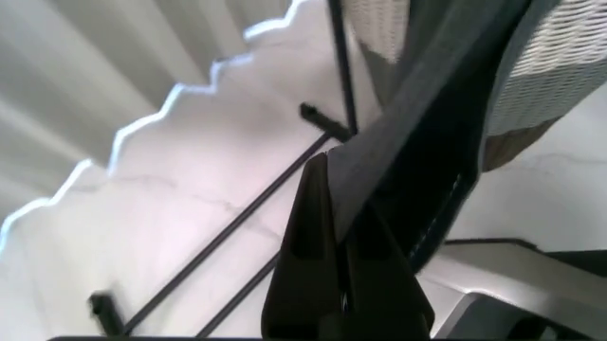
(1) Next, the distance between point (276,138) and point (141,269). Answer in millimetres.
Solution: 480 millimetres
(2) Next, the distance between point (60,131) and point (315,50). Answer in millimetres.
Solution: 795 millimetres
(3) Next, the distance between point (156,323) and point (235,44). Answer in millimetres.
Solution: 853 millimetres
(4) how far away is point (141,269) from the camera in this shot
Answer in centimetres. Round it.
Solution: 76 centimetres
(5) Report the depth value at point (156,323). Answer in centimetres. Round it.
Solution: 68 centimetres
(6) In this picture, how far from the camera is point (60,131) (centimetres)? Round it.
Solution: 85 centimetres
